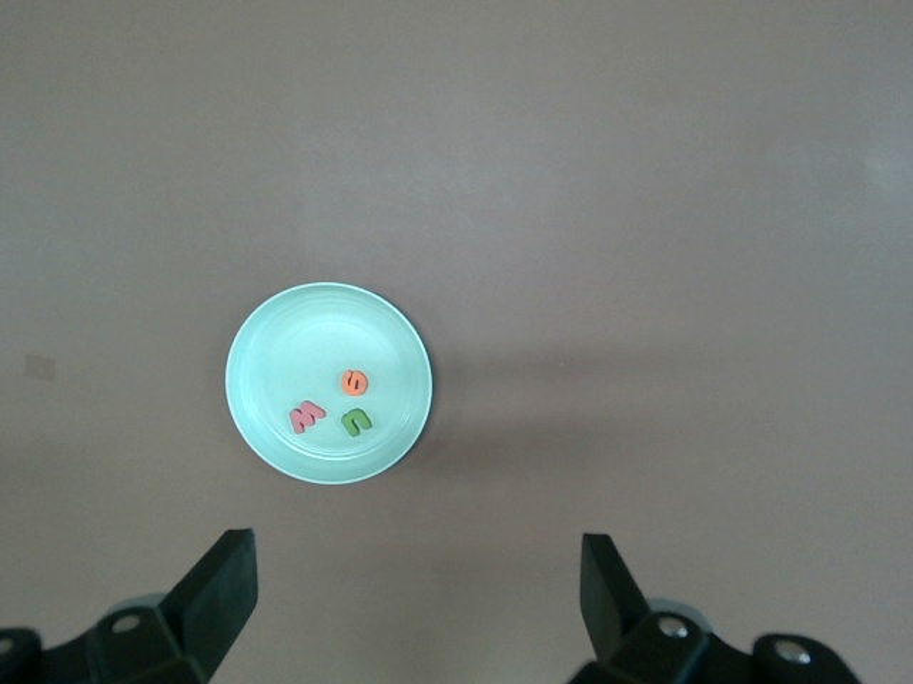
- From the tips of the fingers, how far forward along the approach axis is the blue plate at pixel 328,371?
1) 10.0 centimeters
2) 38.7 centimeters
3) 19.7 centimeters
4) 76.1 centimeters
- 2)
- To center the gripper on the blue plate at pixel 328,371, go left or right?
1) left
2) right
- 1)
